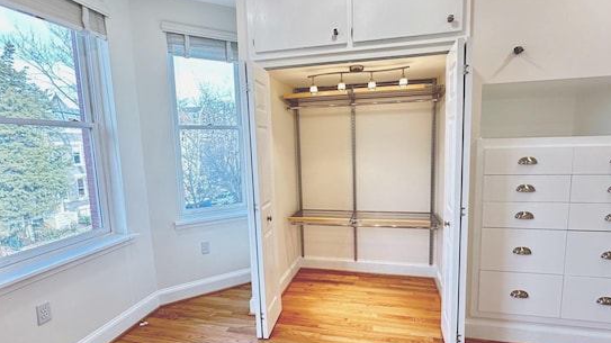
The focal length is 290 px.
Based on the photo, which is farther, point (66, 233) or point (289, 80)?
point (289, 80)

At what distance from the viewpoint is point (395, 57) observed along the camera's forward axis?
5.89ft

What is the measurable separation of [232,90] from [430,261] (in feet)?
8.66

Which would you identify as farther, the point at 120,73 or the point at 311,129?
the point at 311,129

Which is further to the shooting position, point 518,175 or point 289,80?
point 289,80

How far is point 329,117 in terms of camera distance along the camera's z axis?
3.04 m

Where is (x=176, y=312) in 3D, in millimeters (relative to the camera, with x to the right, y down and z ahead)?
(-1109, 1218, 2514)

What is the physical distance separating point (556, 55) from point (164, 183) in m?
2.98

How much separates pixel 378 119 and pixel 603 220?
185 centimetres

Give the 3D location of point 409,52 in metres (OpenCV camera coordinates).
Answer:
(0.64, -0.73, 1.76)

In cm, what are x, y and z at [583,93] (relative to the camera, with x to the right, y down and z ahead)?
(211, -59, 209)

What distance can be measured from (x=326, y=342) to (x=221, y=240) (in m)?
1.38

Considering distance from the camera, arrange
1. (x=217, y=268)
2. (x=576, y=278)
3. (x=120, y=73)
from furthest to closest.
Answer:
(x=217, y=268) > (x=120, y=73) > (x=576, y=278)

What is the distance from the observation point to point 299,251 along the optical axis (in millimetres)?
3291

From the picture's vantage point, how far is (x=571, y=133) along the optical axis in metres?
2.20

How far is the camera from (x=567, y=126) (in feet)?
7.19

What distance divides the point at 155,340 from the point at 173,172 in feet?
4.35

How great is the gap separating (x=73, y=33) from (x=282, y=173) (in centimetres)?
185

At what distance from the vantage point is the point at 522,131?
2248 millimetres

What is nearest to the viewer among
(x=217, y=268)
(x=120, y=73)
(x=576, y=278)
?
(x=576, y=278)

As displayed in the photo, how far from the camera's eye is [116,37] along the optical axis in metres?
2.30

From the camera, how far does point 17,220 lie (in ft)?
5.88

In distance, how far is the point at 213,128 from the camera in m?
2.79
